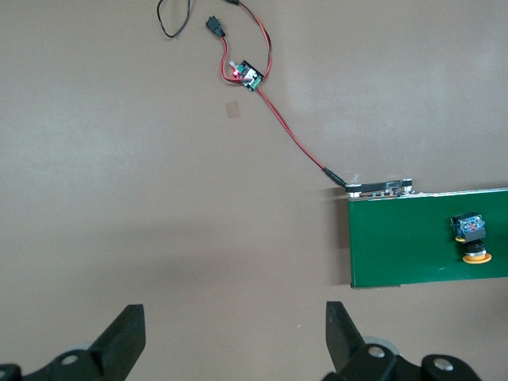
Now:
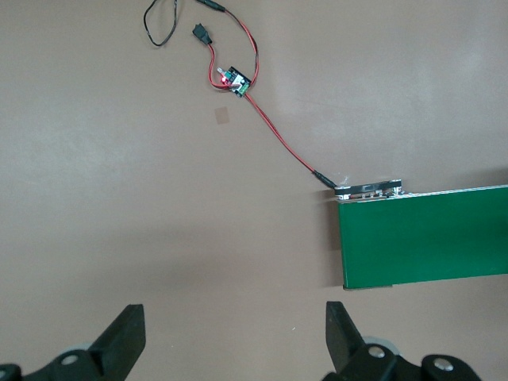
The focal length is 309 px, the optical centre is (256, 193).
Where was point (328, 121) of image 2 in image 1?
[339, 118]
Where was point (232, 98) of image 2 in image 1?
[244, 92]
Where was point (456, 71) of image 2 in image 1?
[471, 71]
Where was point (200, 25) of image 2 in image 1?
[213, 17]
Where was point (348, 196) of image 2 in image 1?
[358, 194]
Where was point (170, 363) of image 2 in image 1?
[172, 358]
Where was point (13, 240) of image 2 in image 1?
[18, 229]
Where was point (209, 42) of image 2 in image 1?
[223, 35]
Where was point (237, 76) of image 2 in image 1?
[250, 70]
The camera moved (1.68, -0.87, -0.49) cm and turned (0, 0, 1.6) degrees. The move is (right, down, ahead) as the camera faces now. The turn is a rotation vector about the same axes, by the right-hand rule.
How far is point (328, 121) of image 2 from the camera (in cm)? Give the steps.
In image 1: (339, 118)
Lens distortion: small
Without the rotation = (339, 118) rotated by (0, 0, -1.6) degrees = (337, 116)
Disparity in x = 337 - 328 = 9 px, too small to triangulate
Depth ≈ 56.7 cm
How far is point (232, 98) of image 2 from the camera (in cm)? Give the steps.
In image 1: (244, 92)
Lens distortion: small
Without the rotation = (244, 92) rotated by (0, 0, -1.6) degrees = (241, 92)
Disparity in x = 241 - 232 = 9 px, too small to triangulate
Depth ≈ 56.9 cm
